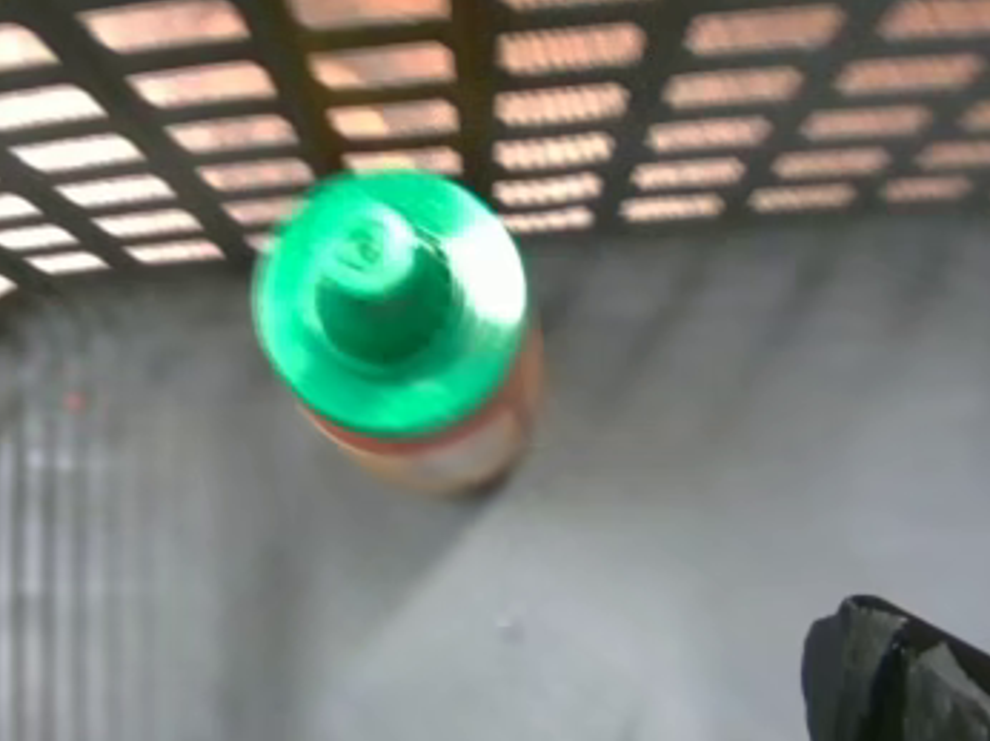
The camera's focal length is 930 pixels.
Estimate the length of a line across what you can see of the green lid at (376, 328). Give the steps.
Real size ≈ 5.0 cm
Opposite edges: (321, 412), (467, 193)
Size in the image = √((467 - 321)² + (412 - 193)²) = 263 px
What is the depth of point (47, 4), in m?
0.160
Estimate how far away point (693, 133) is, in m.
0.219
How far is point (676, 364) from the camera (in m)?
0.284
